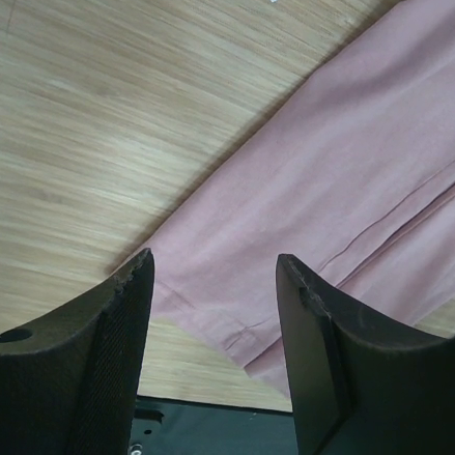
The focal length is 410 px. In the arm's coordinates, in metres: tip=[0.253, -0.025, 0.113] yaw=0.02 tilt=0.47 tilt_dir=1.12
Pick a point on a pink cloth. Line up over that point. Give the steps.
Pink cloth: pixel (404, 172)
Where the gripper would land: (180, 162)
Error right in the image ~ 0.148 m
Error up in the image ~ -0.016 m
Image right, in the arm's axes = (cos(yaw), sin(yaw)) = (cos(0.02), sin(0.02)) = (1.000, 0.020)
Image up, in the arm's axes = (-sin(yaw), cos(yaw)) = (-0.020, 1.000)
Move = error right * image right + error up * image up = 0.148 * (1.000, 0.020) + (-0.016) * (-0.020, 1.000) = (0.148, -0.013) m
Goal = tip + move = (0.253, -0.025) + (0.148, -0.013) = (0.401, -0.038) m
Length of the move = sqrt(0.148**2 + (-0.013)**2) = 0.149 m
Lined up to begin with (within 0.02 m)? 0.149 >= 0.02, so no
